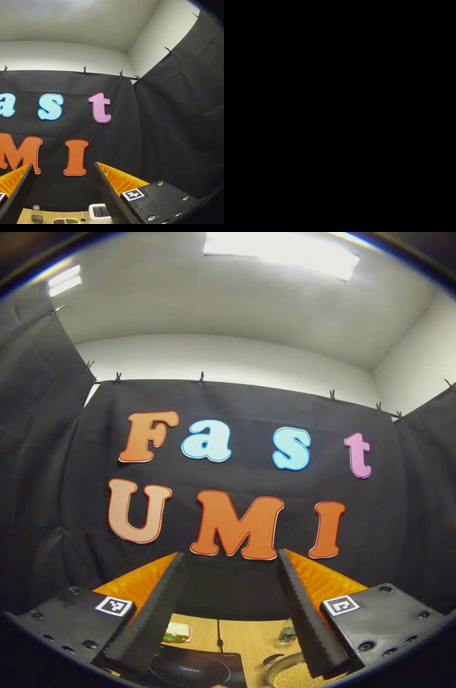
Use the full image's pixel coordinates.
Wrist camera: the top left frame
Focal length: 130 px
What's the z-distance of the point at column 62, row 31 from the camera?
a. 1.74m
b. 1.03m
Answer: a.
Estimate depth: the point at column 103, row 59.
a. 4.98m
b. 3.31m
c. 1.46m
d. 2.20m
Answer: d.
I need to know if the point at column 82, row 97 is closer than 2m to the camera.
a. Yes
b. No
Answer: a.
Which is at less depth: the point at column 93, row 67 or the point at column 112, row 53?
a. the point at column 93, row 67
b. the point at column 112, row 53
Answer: a.
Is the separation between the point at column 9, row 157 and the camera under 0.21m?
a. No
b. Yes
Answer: a.
